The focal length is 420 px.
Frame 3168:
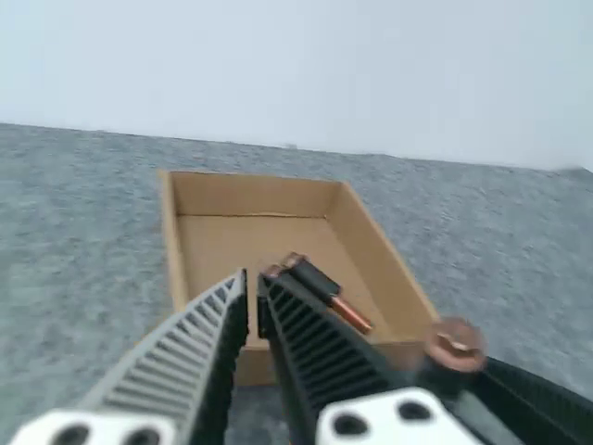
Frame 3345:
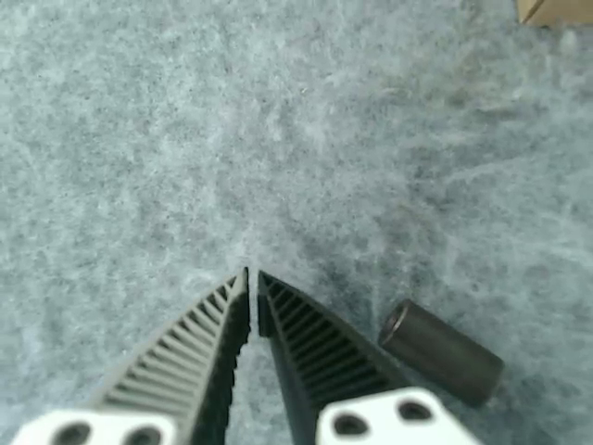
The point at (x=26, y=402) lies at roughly 147mm from the camera.
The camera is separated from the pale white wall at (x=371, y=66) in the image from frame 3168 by 558mm.
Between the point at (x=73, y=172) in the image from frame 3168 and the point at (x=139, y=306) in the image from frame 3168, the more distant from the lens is the point at (x=73, y=172) in the image from frame 3168.
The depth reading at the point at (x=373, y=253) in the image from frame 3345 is 141mm.
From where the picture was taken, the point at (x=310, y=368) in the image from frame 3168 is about 89mm away.
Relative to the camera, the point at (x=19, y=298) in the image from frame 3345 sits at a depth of 152mm.
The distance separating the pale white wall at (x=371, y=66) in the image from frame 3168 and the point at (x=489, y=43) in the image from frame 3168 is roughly 171mm.
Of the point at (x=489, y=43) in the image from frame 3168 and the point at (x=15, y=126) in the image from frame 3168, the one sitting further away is the point at (x=489, y=43) in the image from frame 3168.
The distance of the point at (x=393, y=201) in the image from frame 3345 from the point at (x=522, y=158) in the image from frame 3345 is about 44mm.
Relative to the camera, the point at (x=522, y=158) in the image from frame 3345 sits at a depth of 138mm.
